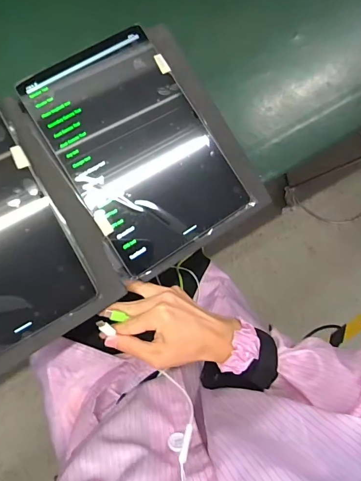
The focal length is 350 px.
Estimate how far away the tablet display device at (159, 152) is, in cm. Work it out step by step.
Edge pixels: (84, 49), (203, 247)
Actual span ≈ 27.0 cm
Span in the image = sqrt((203 - 84)^2 + (247 - 49)^2) = 231 px
Depth = focal length * actual span / span in the image = 350 * 27.0 / 231 = 40.9 cm
